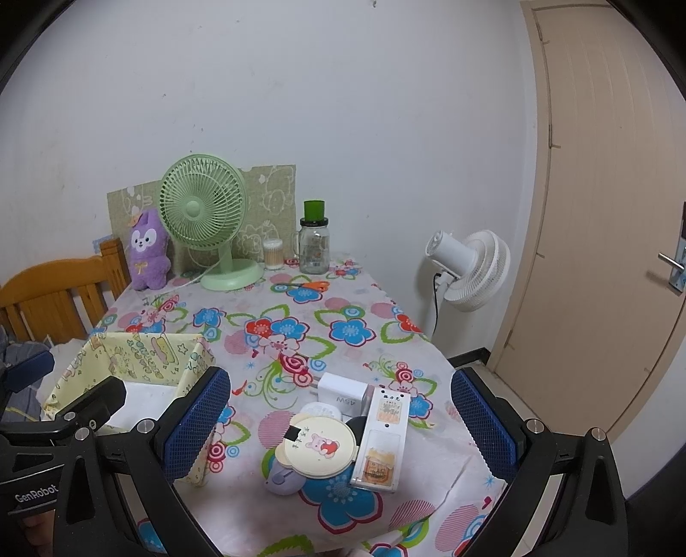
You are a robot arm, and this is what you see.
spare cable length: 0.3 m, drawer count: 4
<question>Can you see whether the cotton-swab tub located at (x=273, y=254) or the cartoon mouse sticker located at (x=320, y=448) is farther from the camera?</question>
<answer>The cotton-swab tub.</answer>
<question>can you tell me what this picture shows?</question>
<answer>a gripper reaches toward a table with a flowery cloth holding a green fan, a plush toy, a jar, a fabric-lined basket and some small items, with a white fan and a closed door off to the right.</answer>
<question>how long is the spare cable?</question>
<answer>the spare cable is 0.3 m long.</answer>
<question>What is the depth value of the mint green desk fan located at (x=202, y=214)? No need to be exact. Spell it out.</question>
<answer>Eighteen inches.</answer>
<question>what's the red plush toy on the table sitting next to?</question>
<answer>the plush is purple, beside a green fan</answer>
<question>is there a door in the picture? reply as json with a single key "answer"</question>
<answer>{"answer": "yes"}</answer>
